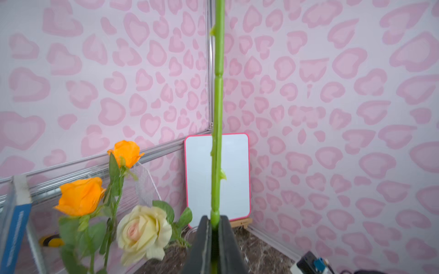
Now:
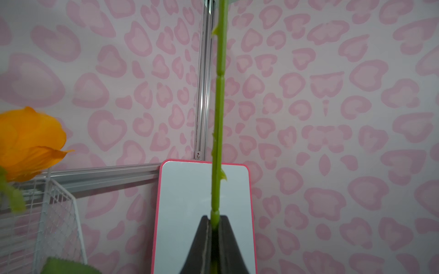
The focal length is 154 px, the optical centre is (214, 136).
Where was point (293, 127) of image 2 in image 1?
[282, 106]
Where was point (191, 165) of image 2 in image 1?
[205, 138]
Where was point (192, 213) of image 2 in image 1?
[207, 167]
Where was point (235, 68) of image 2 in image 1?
[238, 49]
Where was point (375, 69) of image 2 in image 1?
[356, 57]
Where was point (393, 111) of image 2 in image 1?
[360, 98]
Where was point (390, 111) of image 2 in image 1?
[358, 98]
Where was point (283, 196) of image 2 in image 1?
[271, 156]
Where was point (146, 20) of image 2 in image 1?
[158, 33]
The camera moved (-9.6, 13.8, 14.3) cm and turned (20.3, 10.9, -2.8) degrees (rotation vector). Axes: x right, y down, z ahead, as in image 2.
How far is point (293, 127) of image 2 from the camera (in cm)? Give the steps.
Match in image 1: (282, 106)
Lens distortion: small
With the camera's turn undone = (282, 106) rotated by (-20.3, -10.9, 2.8) degrees = (249, 164)
Disparity in x = 249 - 293 = -44 px
Pixels from centre = 249 - 214 = 35 px
Depth = (focal length * move right - pixels from centre * move ahead) / disparity = (154 * (-9.6) - 35 * 14.3) / (-44) = (-1478.4 - 500.5) / (-44) = -1978.9 / (-44) = 45.0 cm
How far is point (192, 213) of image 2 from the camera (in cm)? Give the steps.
Match in image 1: (207, 167)
Lens distortion: small, but non-square pixels can throw off triangulation
Depth ≈ 38.1 cm
